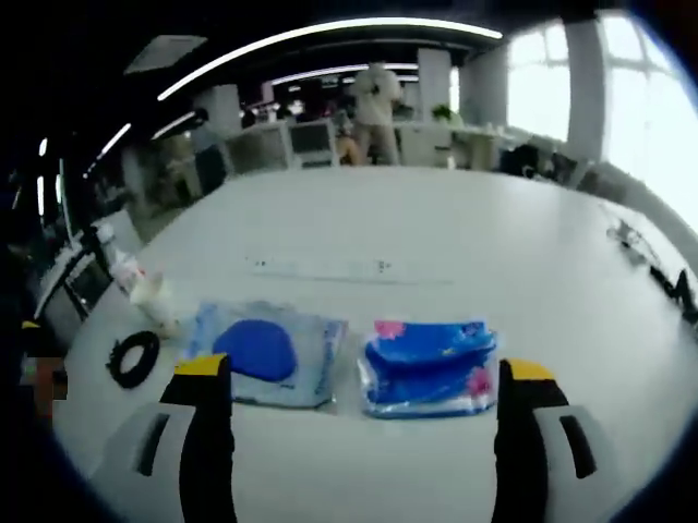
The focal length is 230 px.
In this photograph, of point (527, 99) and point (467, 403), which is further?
point (527, 99)

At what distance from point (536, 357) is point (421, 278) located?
0.191m

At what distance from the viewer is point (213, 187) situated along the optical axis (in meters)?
2.886

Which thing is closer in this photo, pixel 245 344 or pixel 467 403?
pixel 467 403

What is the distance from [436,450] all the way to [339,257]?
0.297 metres

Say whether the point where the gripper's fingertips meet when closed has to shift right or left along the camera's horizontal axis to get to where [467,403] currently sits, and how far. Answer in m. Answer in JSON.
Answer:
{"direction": "right", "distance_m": 0.089}

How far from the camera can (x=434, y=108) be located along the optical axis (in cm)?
268.7

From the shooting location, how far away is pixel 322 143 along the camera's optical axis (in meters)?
1.780

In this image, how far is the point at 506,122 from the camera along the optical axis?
286.4cm

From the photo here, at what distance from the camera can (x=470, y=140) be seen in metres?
2.809

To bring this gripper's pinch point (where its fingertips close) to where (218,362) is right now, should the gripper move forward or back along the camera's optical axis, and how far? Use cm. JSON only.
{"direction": "back", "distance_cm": 4.3}

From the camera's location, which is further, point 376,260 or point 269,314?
point 376,260

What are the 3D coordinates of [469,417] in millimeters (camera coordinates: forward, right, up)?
(158, 101, -145)

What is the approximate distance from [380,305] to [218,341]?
20.6 centimetres

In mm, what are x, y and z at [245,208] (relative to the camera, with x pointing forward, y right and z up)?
(574, -315, 143)

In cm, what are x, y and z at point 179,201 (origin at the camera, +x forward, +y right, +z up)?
(347.1, -359.6, 118.2)

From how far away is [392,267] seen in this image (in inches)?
13.29

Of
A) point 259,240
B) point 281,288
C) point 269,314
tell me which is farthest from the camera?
point 259,240

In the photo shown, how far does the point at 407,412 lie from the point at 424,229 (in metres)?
0.325

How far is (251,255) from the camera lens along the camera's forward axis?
1.276ft

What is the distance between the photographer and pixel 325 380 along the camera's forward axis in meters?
0.188

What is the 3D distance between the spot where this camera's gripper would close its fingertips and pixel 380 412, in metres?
0.089

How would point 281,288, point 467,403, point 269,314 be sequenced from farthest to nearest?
1. point 281,288
2. point 269,314
3. point 467,403

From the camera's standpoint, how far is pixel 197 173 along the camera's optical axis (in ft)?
8.622

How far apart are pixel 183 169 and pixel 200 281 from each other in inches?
179.79

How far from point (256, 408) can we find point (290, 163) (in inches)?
57.60

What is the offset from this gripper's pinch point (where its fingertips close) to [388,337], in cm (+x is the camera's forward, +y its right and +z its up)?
(10.9, 2.0, -2.7)
